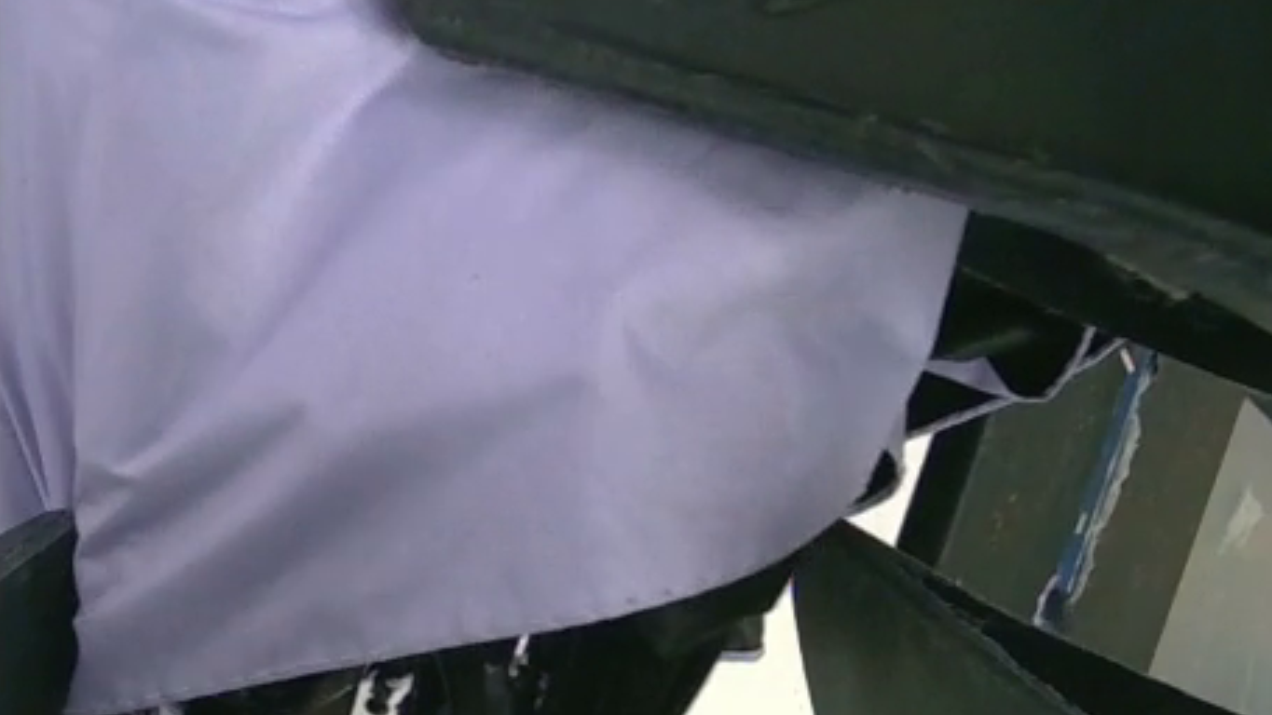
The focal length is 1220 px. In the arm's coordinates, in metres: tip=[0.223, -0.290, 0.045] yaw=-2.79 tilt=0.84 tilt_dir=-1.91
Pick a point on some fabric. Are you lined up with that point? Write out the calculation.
Fabric: pixel (462, 344)
Where the gripper would land if it went straight down: (453, 533)
Gap right in the image ≈ -0.017 m
Gap up in the image ≈ 0.032 m
Image right, in the arm's axes = (cos(yaw), sin(yaw)) = (cos(-2.79), sin(-2.79)) = (-0.939, -0.344)
Image up, in the arm's axes = (-sin(yaw), cos(yaw)) = (0.344, -0.939)
Move = gap right * image right + gap up * image up = -0.017 * (-0.939, -0.344) + 0.032 * (0.344, -0.939) = (0.027, -0.024) m
New position = tip + move = (0.223, -0.290) + (0.027, -0.024) = (0.250, -0.314) m
Distance to move = sqrt(0.027^2 + (-0.024)^2) = 0.036 m
Lined up (within 0.02 m)? 0.036 >= 0.02, so no
